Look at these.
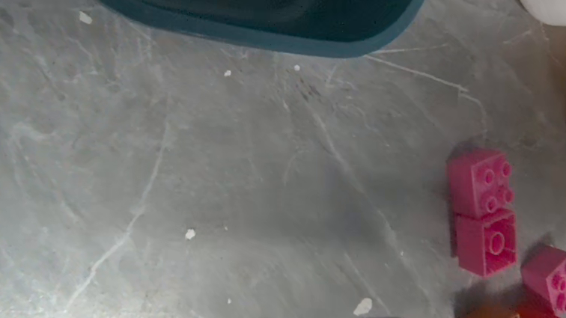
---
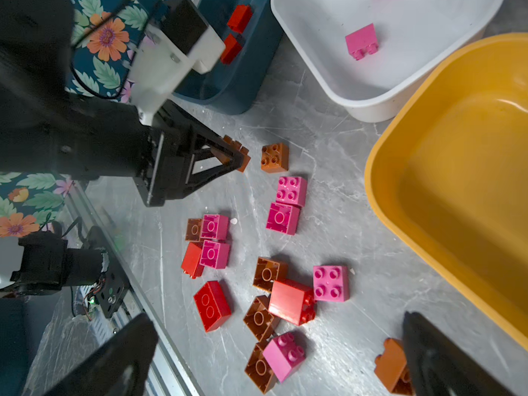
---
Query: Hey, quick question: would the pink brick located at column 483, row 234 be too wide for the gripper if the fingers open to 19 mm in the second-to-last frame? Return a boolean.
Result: true
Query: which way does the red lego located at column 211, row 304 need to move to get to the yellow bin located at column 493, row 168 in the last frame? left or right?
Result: right
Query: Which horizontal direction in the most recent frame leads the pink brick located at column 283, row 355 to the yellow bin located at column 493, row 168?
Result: right
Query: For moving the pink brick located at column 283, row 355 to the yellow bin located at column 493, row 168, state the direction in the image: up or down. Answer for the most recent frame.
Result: up
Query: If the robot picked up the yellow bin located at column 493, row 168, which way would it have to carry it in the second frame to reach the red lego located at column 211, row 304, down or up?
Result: down
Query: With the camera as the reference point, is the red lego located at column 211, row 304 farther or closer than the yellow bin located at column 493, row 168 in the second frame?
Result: farther
